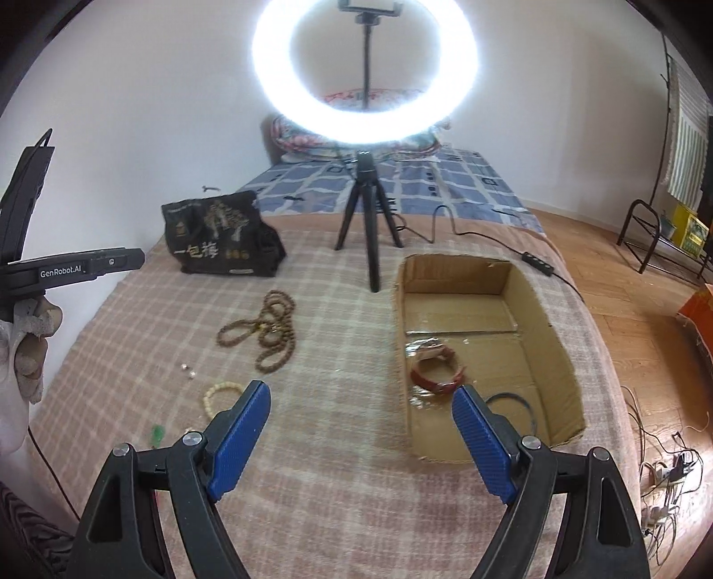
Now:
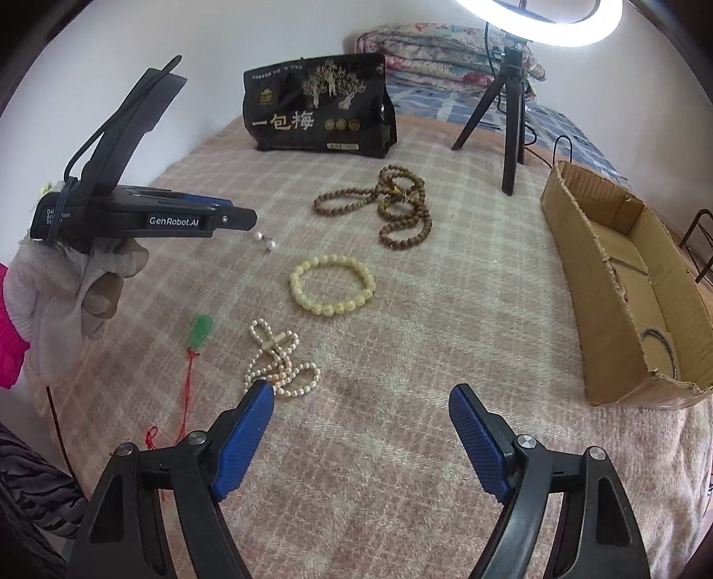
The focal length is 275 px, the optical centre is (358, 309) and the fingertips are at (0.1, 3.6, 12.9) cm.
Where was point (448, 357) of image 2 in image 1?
[294, 446]
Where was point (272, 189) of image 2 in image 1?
[192, 319]
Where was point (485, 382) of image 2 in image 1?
[320, 461]
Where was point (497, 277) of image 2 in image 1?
[336, 384]
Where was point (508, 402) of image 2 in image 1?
[336, 473]
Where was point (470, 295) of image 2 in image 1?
[312, 402]
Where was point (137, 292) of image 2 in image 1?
[113, 406]
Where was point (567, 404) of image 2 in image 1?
[388, 472]
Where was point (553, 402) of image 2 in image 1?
[373, 472]
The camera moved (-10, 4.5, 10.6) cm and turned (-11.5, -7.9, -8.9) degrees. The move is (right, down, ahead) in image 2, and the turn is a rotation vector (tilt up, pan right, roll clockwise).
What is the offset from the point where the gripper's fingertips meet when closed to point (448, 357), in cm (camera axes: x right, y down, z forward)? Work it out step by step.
Match in image 1: (294, 446)
Lens distortion: too large to triangulate
Estimated depth ≈ 16.4 cm
Right of the camera ≈ 5.7 cm
Down from the camera ≈ 3.0 cm
Offset = (right, down, depth) − fingertips = (5.7, 3.0, 16.4) − (0.1, 3.6, 12.9) = (5.6, -0.6, 3.5) cm
Between the fingers? no
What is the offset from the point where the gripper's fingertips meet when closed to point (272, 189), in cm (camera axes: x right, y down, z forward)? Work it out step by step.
Match in image 1: (192, 319)
Lens distortion: too large to triangulate
Estimated depth ≈ 29.3 cm
Right of the camera ≈ -10.2 cm
Down from the camera ≈ -14.3 cm
Offset = (right, down, depth) − fingertips = (-10.2, -14.3, 29.3) − (0.1, 3.6, 12.9) = (-10.3, -17.9, 16.4) cm
Between the fingers? no
